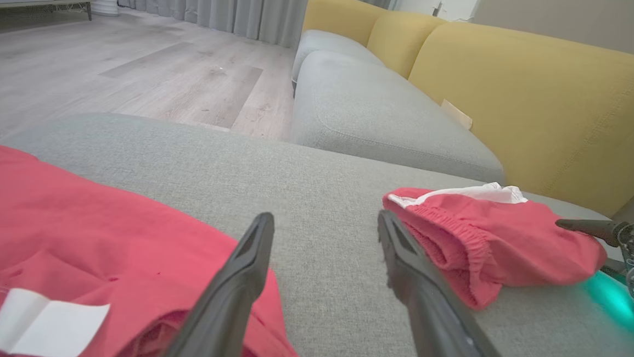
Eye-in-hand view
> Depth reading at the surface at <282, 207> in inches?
10.4 inches
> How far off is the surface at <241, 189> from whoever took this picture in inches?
10.9 inches
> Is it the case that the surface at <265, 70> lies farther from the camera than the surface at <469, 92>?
yes
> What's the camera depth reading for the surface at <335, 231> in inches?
9.9 inches
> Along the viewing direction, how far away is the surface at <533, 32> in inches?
44.9 inches
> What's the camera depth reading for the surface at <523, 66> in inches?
30.8 inches
